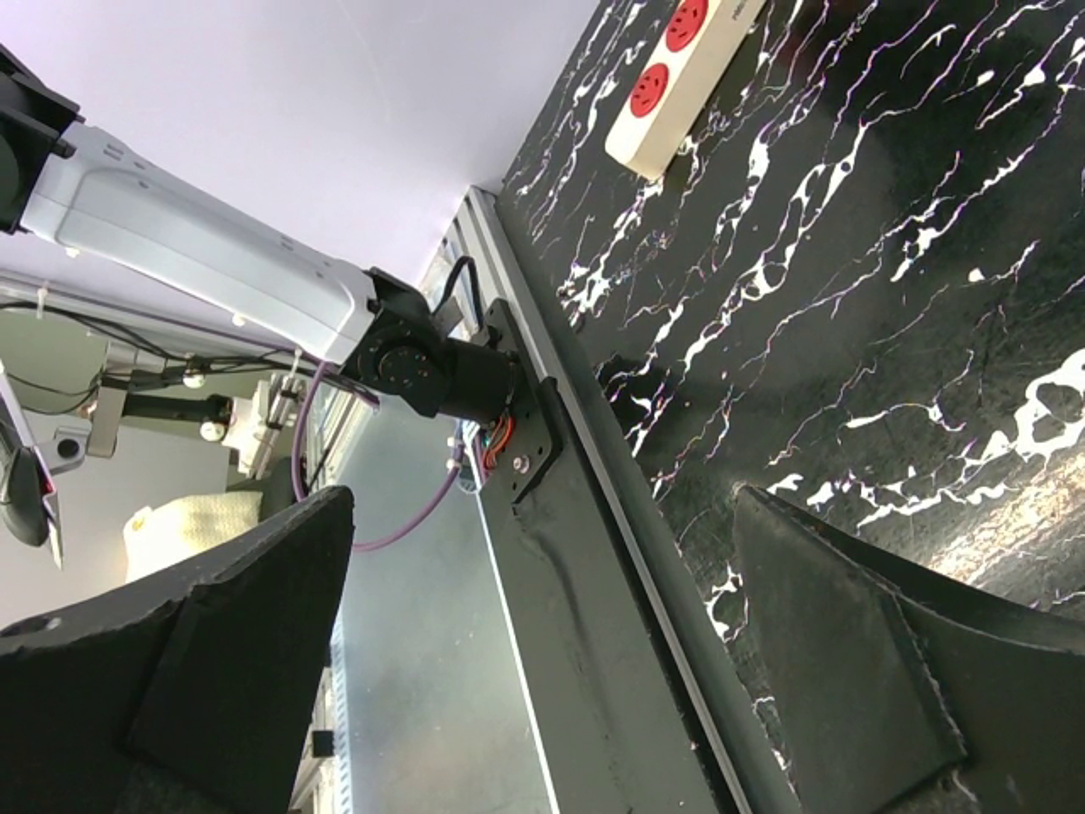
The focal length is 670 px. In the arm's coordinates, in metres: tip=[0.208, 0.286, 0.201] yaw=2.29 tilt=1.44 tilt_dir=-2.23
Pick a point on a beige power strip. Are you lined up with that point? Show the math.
Beige power strip: pixel (706, 33)
Where the gripper would land if lowered straight down: (955, 596)
Offset right in the image: about -0.036 m
Offset up in the image: about 0.347 m
Image right, in the arm's axes = (cos(yaw), sin(yaw)) = (cos(2.29), sin(2.29)) = (-0.659, 0.752)
Image up, in the arm's axes = (-sin(yaw), cos(yaw)) = (-0.752, -0.659)
Move = offset right * image right + offset up * image up = -0.036 * (-0.659, 0.752) + 0.347 * (-0.752, -0.659) = (-0.237, -0.256) m
Target = tip + move = (0.208, 0.286) + (-0.237, -0.256) = (-0.029, 0.030) m
Length of the move = sqrt((-0.237)^2 + (-0.256)^2) = 0.349 m
Lined up (within 0.02 m)? 0.349 >= 0.02, so no
